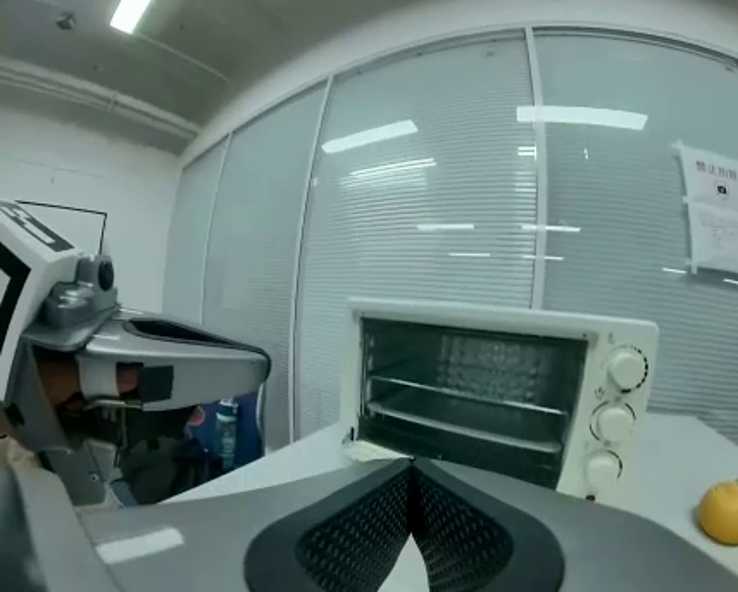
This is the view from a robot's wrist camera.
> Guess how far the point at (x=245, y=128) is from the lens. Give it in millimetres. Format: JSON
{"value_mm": 1819}
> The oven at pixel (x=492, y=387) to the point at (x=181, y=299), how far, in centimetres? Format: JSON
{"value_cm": 250.8}
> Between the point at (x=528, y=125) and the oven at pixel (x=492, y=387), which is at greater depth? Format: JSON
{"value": "point at (x=528, y=125)"}
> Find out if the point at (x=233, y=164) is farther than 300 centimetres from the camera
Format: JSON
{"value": false}
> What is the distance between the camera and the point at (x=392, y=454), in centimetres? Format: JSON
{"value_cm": 34.9}
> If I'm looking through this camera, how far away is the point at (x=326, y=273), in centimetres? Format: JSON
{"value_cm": 119.4}
